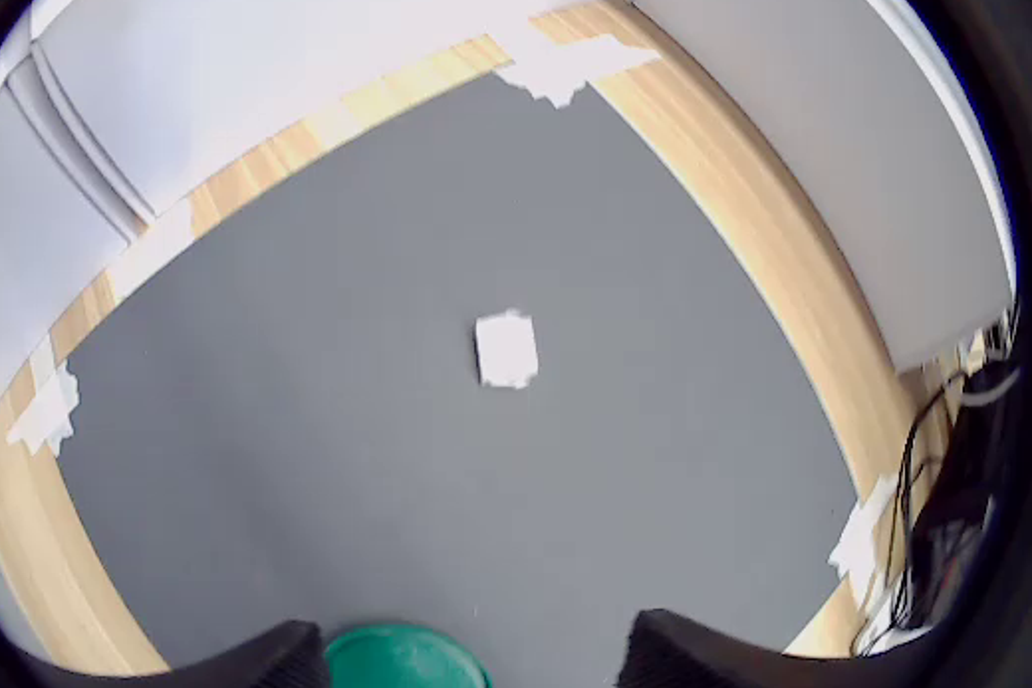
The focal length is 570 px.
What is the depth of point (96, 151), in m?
0.17
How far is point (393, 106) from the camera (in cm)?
28.4
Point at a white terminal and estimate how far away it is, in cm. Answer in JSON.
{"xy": [507, 334], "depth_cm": 25.0}
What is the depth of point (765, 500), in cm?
24.2
